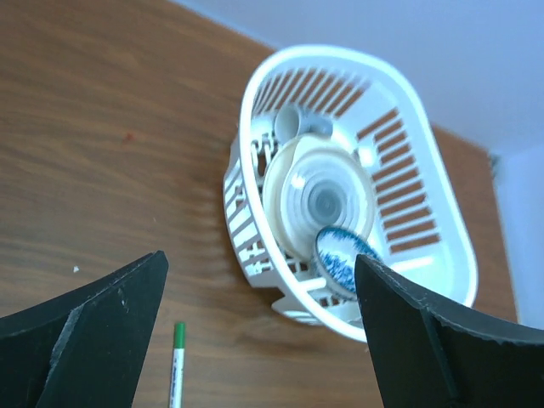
Guess how far the white slatted basket @ 442,221 is from the lens. (in mm) A rough figure will do. Just the number.

499

How far away from the viewer does the point at 314,187 sit? (in mm) A rough figure will do. Just the number.

521

How much farther off is the point at 238,273 than the point at 474,341? (in mm) A rough figure will do. Just the number.

415

How far into the scene is the point at 271,359, counting from the camera? (in mm) A rough figure will do. Just the number.

460

So how far away from us is the point at 199,282 in this picture? (in mm) A rough figure will do. Just the number.

449

Tell me the distance from the viewpoint to the point at 36,231. (in mm) A rough figure will do. Just the number.

385

Checking: how far is the point at 52,319 from my camera right now? (in mm) A rough figure will do. Just the number.

76

